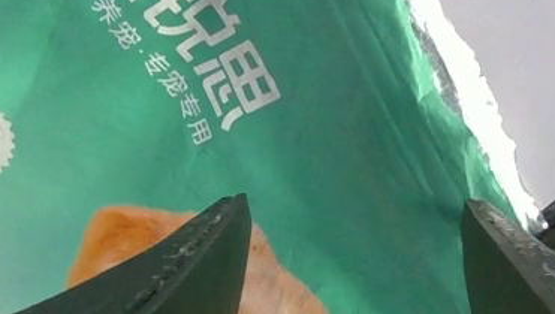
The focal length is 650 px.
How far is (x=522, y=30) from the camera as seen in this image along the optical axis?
651 millimetres

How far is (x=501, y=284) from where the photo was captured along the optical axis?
4.18 inches

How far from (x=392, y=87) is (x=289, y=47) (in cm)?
3.0

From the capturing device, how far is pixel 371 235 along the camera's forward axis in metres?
0.160

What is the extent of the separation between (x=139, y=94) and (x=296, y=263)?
0.062 metres

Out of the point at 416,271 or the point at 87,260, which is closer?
the point at 416,271

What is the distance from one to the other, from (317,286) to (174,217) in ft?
0.150

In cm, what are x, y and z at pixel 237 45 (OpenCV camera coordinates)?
(-1.0, -2.8, 16.2)

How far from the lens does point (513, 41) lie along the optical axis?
666mm

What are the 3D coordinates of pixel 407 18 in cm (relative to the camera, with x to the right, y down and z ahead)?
(2.6, -2.8, 12.6)

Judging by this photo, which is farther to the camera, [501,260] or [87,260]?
[87,260]

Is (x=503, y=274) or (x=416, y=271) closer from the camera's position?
(x=503, y=274)

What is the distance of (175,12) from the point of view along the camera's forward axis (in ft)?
0.533

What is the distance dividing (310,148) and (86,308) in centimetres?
8.4

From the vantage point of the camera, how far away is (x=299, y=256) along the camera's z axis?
17.6 centimetres

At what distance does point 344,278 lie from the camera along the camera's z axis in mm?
171

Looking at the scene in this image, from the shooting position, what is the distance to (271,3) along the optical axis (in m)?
0.150

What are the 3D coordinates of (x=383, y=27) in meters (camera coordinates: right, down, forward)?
(0.022, -0.027, 0.130)

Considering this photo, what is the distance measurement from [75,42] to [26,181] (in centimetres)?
5.0

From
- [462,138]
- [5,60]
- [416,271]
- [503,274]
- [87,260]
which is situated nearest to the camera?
[503,274]

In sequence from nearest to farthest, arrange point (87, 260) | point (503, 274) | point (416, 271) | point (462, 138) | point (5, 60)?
point (503, 274), point (462, 138), point (416, 271), point (5, 60), point (87, 260)

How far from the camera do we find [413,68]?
129 mm

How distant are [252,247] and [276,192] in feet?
0.060
